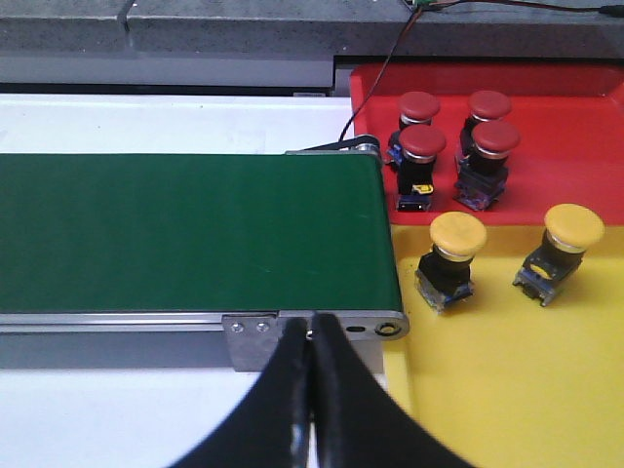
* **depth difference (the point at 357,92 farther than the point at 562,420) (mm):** 220
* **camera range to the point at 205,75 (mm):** 568
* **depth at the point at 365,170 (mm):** 379
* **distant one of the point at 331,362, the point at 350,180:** point at 350,180
